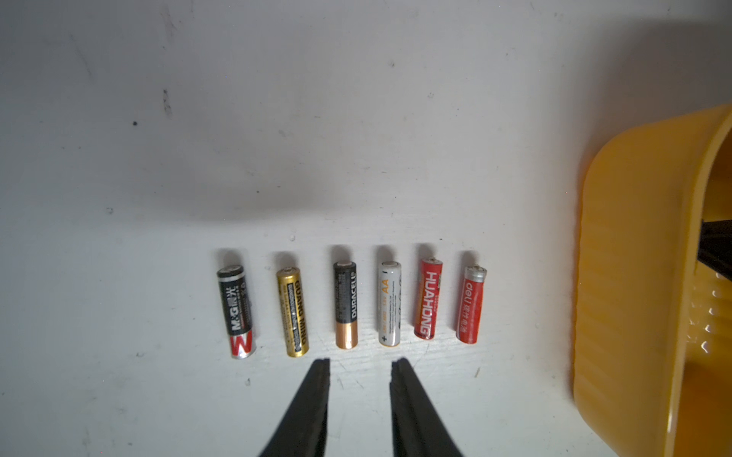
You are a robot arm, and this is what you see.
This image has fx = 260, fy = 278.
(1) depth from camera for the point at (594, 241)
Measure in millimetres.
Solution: About 172 mm.
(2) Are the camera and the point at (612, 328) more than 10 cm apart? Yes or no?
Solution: Yes.
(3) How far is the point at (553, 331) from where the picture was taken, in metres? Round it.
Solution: About 0.20 m.
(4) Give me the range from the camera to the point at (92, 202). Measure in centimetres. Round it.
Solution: About 13 cm.
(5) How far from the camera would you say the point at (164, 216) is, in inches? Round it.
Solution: About 5 in.
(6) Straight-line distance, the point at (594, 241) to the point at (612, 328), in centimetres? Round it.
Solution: About 5 cm.
